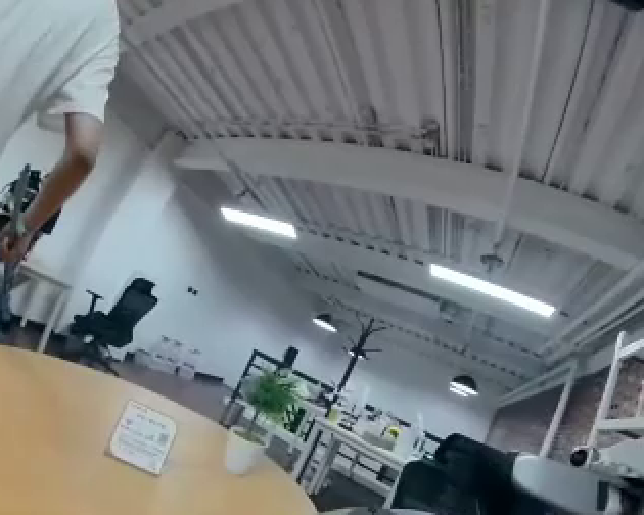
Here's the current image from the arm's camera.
Depth check: which is nearer the camera, the spot at <303, 209> or the spot at <297, 95>? -> the spot at <297, 95>
Need depth of the spot at <225, 299> from the camera. -> roughly 5.45 metres
Given the spot at <489, 309> and the spot at <622, 323>, return the one closer to the camera. -> the spot at <622, 323>
What distance separates the spot at <140, 201> from the camera? -> roughly 3.89 metres
Any idea how far the spot at <303, 209> is from the spot at <591, 199>? -> roughly 3.37 metres
How far back from the lens is the spot at <591, 199>? -> roughly 1.89 metres
